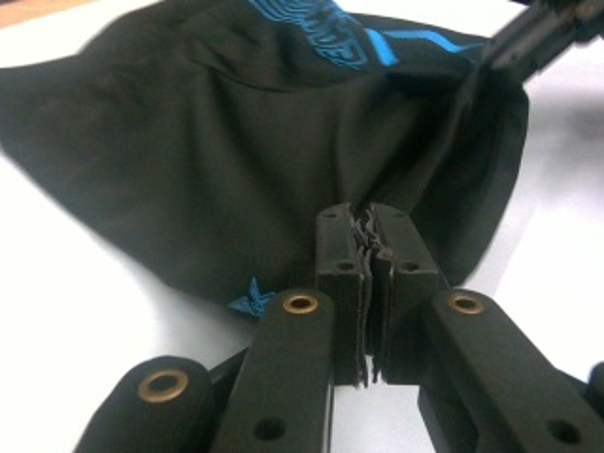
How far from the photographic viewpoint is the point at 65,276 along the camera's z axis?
0.20 m

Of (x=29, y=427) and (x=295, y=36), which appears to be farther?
(x=295, y=36)

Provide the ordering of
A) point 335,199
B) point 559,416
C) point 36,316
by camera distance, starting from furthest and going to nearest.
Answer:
1. point 335,199
2. point 36,316
3. point 559,416

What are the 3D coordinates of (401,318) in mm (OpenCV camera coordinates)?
(20, 18, 80)

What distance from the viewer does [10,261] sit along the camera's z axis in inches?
7.84

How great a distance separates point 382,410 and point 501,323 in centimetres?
11.4

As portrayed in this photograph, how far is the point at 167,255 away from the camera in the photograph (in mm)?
202

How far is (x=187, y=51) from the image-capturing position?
1.057 ft

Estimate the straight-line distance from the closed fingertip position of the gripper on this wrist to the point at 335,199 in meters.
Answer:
0.12

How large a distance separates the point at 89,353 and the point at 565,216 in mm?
274

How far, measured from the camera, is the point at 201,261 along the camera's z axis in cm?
20.0

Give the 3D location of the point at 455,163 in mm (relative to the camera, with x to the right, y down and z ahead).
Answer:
(92, -38, 241)

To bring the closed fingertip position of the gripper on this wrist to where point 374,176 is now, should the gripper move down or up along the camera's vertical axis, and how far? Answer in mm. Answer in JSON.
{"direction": "up", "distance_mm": 37}

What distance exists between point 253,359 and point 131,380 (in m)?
0.02

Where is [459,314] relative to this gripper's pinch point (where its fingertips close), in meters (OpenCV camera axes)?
(0.012, 0.008, -0.043)

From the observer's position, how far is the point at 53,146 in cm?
24.5

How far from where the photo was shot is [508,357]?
5.9 centimetres

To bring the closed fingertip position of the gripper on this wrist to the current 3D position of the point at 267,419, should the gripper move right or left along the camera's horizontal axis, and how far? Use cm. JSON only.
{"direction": "left", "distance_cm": 1.9}

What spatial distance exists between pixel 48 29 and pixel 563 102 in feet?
1.49

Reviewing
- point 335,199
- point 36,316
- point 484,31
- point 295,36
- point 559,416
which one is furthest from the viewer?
point 484,31

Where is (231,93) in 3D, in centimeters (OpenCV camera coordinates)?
(-4.9, -9.3, 28.7)

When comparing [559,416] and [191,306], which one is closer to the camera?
[559,416]

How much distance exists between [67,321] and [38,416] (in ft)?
0.13

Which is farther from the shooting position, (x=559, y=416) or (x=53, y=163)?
(x=53, y=163)

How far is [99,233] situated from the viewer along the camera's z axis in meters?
0.21

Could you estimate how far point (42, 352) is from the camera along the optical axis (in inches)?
6.76

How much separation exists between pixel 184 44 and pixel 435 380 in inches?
13.06
